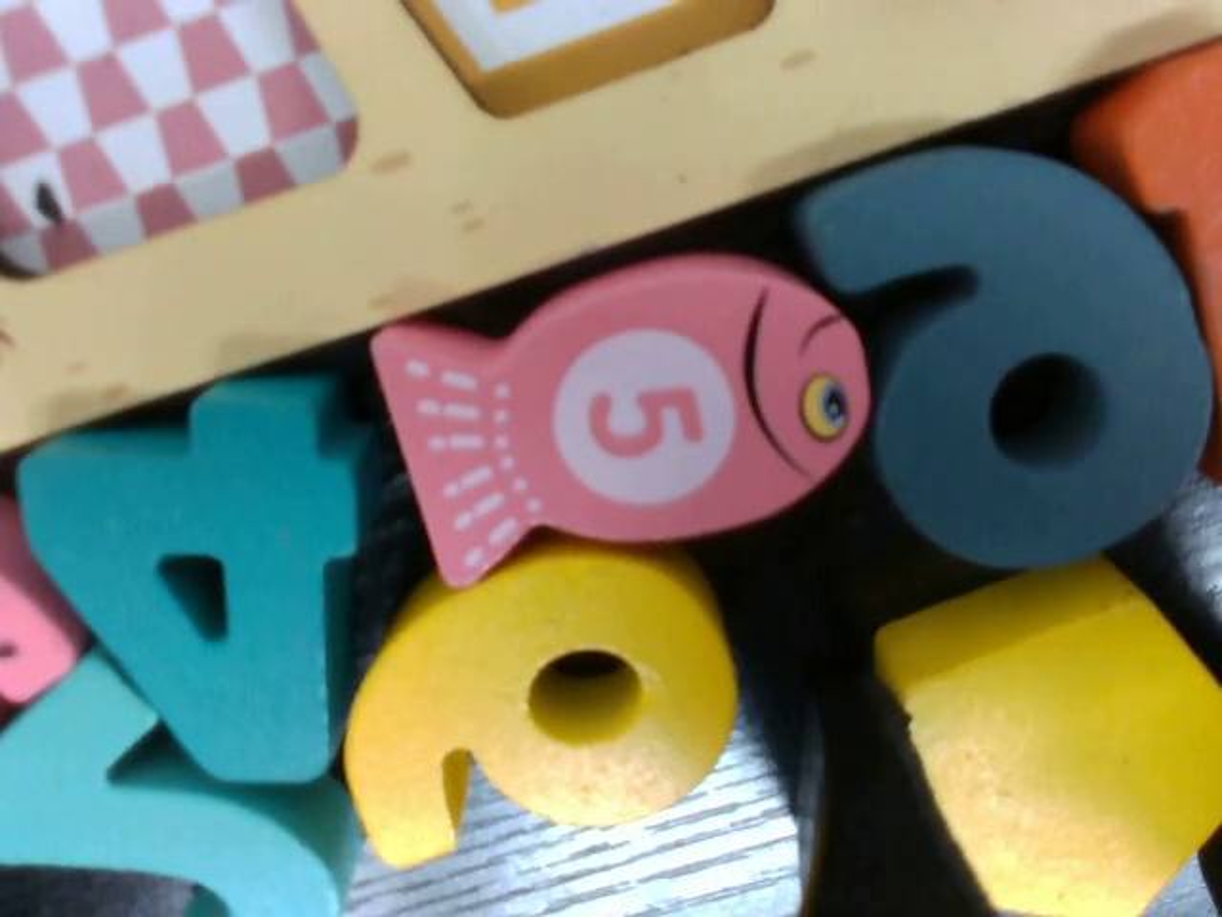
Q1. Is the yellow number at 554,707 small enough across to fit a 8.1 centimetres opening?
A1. Yes

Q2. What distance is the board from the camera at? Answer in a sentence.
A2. Measured from the camera, the board is 9.6 centimetres away.

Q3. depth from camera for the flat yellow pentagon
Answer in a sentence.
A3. The picture puts the flat yellow pentagon at a depth of 10.8 centimetres.

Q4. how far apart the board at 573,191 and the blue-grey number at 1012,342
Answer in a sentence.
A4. The distance separating the board and the blue-grey number at 1012,342 is roughly 3.8 centimetres.

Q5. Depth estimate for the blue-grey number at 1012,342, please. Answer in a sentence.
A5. The range from the camera to the blue-grey number at 1012,342 is 9.7 centimetres.

